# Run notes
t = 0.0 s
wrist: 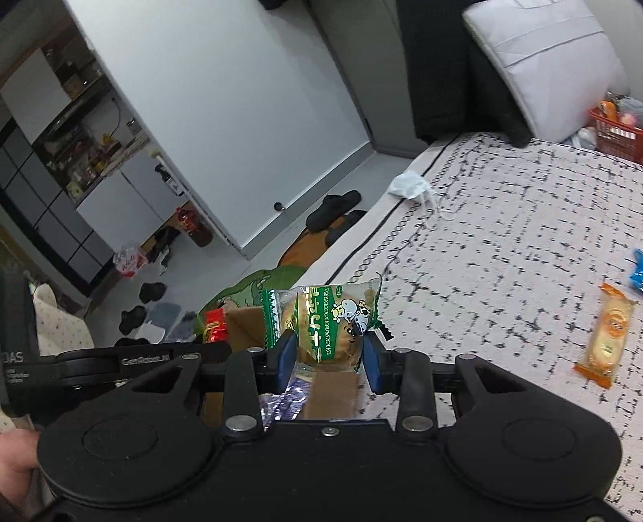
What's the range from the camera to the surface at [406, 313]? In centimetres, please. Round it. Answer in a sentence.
The depth is 36 cm.

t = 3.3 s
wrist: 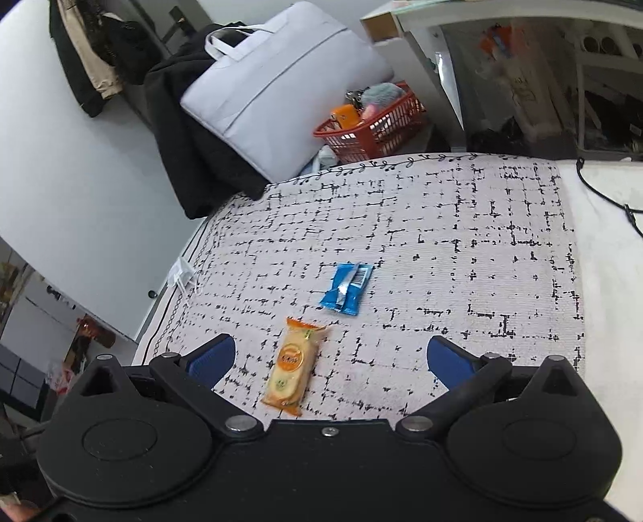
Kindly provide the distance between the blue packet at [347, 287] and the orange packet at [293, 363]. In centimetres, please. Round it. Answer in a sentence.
I get 10 cm.

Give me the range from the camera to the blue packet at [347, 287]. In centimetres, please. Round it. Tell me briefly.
Roughly 33 cm from the viewpoint.

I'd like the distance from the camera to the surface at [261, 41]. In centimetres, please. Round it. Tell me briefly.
48 cm, roughly.

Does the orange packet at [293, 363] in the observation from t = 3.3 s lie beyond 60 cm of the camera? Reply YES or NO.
NO

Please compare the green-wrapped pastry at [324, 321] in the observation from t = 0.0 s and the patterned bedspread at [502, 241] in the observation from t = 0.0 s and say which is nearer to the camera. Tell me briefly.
The green-wrapped pastry, it seems.

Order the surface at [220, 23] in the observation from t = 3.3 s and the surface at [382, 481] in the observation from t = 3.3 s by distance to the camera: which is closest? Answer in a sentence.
That would be the surface at [382, 481] in the observation from t = 3.3 s.

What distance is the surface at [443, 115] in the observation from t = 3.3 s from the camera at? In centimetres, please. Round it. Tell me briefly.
Around 48 cm.

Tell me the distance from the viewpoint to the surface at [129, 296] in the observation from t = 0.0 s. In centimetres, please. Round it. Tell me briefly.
188 cm.

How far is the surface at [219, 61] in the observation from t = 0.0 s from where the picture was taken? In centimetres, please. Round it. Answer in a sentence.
The camera is 100 cm from the surface at [219, 61] in the observation from t = 0.0 s.

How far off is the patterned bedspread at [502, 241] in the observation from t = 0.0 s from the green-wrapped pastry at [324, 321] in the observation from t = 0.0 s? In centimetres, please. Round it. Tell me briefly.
About 31 cm, straight-line.

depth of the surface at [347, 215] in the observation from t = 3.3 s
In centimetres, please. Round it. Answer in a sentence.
The depth is 43 cm.

